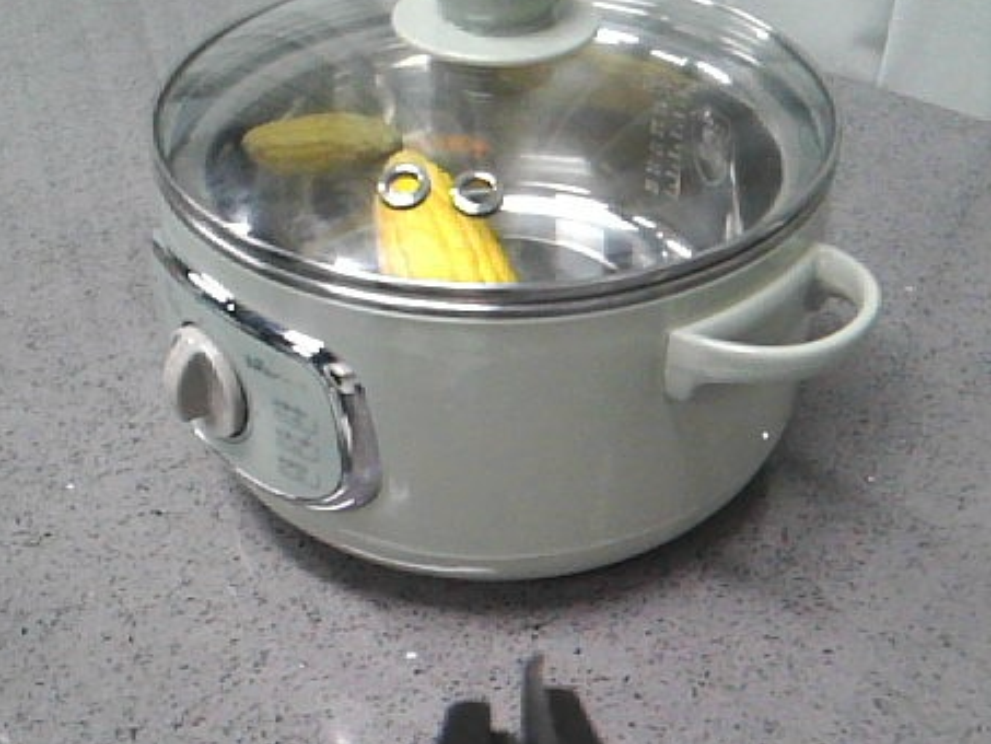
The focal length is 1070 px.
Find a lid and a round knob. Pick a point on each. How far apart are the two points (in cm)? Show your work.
Lid: pixel (423, 187), depth ~ 35.1 cm
Round knob: pixel (200, 379), depth ~ 35.1 cm
Gap across the image ~ 9.6 cm
Depth gap = 35.1 - 35.1 = 0.0 cm
Distance = sqrt(gap across the image**2 + depth gap**2) = sqrt(9.6**2 + 0.0**2) = 9.6 cm
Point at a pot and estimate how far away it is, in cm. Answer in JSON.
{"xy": [432, 314], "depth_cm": 30.2}
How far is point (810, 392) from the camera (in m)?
0.487
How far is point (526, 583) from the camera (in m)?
0.407
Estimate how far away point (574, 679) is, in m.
0.375
